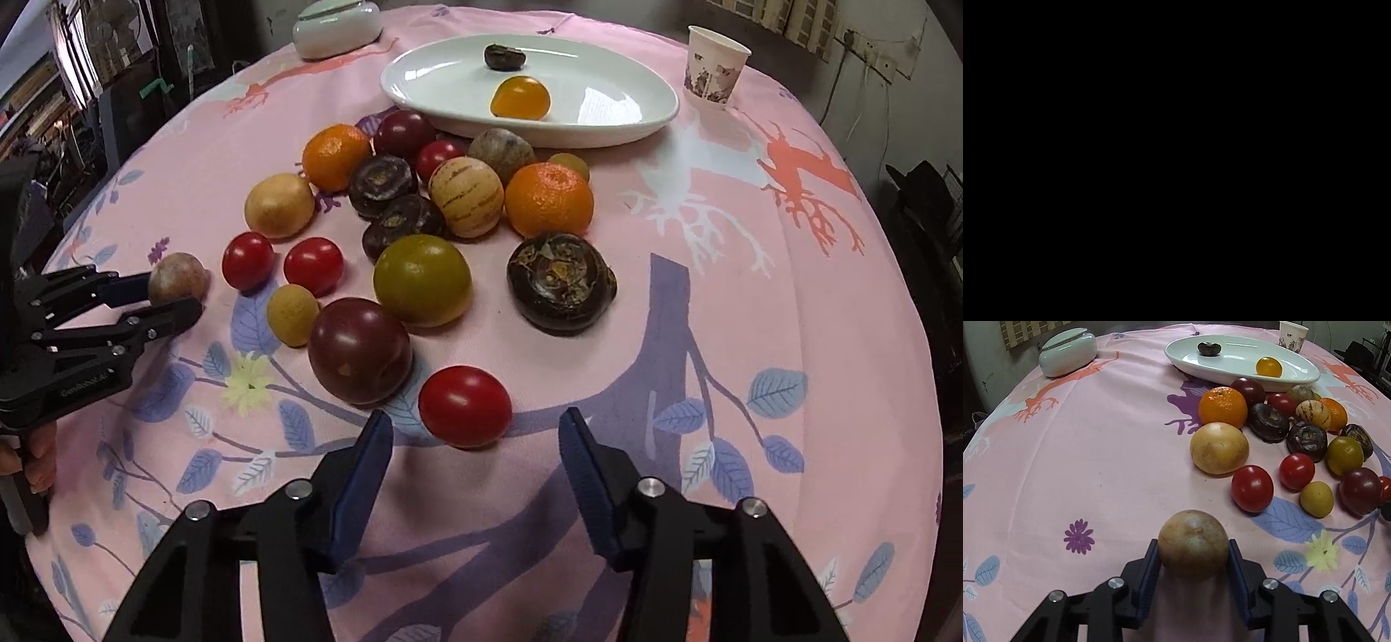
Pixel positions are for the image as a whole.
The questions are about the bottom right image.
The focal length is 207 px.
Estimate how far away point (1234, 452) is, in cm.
14.6
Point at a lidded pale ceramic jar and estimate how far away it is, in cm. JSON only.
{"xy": [1068, 352], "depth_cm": 28.4}
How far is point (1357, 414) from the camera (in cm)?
23.2
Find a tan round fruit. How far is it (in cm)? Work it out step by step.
Pixel: (1193, 543)
Edge pixels: (1158, 545), (1228, 545)
Span in the image = 1228 - 1158 = 70 px
True span ≈ 3.6 cm
Depth = focal length × true span / span in the image = 207 × 3.6 / 70 = 10.6 cm
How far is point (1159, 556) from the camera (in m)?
0.104
